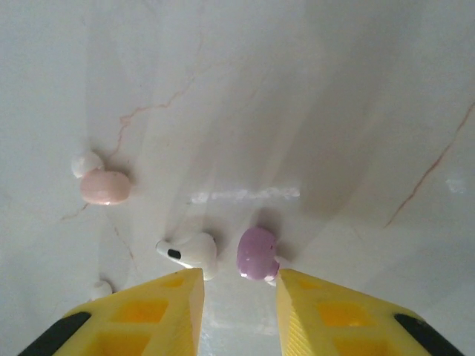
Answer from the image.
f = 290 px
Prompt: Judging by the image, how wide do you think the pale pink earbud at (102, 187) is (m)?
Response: 0.015

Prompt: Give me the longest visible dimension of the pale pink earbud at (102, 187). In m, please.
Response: 0.027

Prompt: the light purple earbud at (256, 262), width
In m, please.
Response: 0.015

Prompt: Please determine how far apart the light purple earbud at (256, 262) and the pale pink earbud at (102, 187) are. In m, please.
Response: 0.068

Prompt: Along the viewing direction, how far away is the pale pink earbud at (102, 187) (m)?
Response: 0.118

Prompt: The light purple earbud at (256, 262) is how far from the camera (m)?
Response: 0.110

